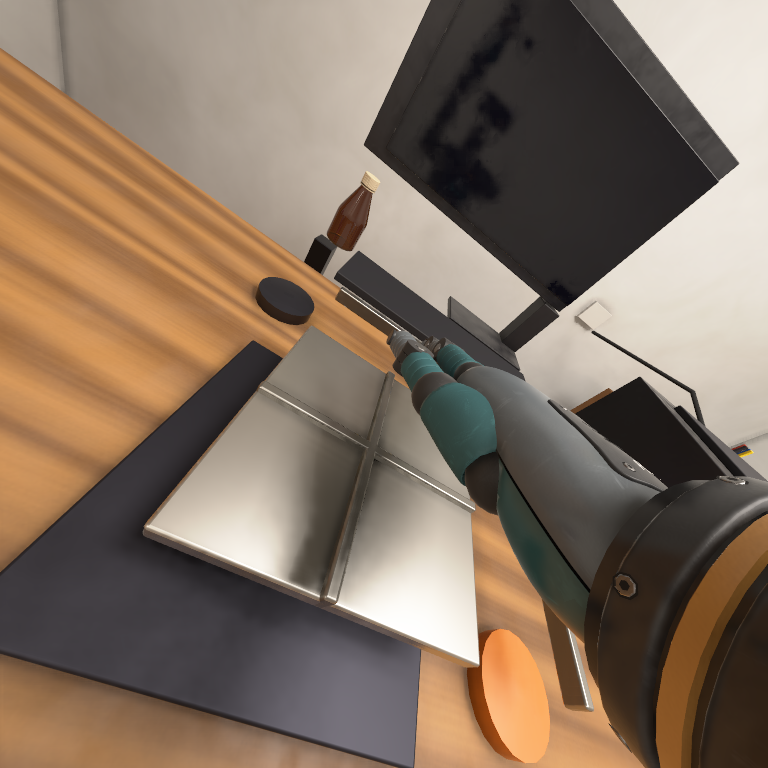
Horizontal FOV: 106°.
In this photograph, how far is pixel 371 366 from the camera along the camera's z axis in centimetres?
26.5

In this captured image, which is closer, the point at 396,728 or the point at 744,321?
the point at 396,728

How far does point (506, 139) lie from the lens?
521 millimetres

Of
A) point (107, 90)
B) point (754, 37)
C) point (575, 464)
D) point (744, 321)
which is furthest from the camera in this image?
point (744, 321)

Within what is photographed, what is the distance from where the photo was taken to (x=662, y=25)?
0.924m

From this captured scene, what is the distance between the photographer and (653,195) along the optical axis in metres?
0.531

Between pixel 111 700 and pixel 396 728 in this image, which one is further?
pixel 396 728

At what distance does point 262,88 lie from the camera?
46.79 inches

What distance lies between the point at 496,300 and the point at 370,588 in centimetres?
161.1

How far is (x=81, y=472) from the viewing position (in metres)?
0.166

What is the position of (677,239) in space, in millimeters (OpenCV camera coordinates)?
(1262, -622, 1246)

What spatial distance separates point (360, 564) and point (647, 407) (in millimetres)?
626

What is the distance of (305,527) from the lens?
0.485 ft

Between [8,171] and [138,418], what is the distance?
0.912ft

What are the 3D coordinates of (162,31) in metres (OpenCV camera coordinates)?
(-0.871, -1.386, 1.139)

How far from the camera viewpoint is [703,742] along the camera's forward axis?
38 millimetres

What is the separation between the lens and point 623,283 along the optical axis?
138.4cm

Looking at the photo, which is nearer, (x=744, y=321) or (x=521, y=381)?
(x=521, y=381)

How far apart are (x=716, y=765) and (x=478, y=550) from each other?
0.290 meters

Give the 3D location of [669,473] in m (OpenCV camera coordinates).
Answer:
(0.443, 0.139, 0.450)

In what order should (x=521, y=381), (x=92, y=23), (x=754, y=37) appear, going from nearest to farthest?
(x=521, y=381) < (x=754, y=37) < (x=92, y=23)

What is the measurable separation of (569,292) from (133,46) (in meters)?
1.928

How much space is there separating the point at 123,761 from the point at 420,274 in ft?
5.294
